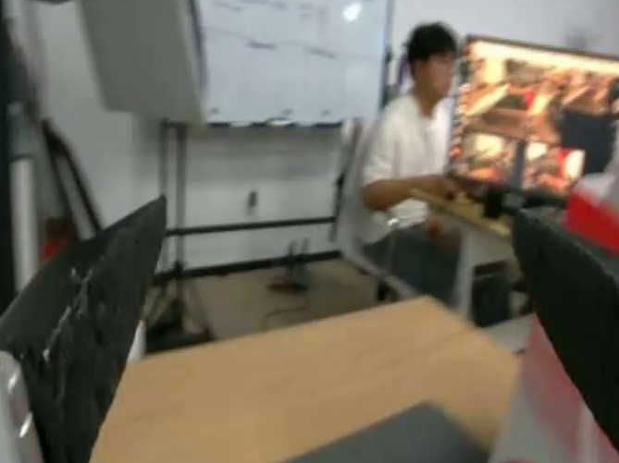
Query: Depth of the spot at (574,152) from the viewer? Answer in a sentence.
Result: From where the picture was taken, the spot at (574,152) is about 1.43 m away.
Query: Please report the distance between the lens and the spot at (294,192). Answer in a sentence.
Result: As far as I can tell, the spot at (294,192) is 3.44 m from the camera.
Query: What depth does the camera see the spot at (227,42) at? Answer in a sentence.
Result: From the viewpoint of this photo, the spot at (227,42) is 2.73 m away.
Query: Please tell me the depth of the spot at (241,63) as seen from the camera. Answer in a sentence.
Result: As far as I can tell, the spot at (241,63) is 2.82 m from the camera.
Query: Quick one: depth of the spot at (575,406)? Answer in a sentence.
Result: The camera is separated from the spot at (575,406) by 0.37 m.
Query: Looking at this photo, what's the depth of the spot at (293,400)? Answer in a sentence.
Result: Measured from the camera, the spot at (293,400) is 0.64 m away.
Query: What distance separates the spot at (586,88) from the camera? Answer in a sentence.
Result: The spot at (586,88) has a depth from the camera of 1.43 m.
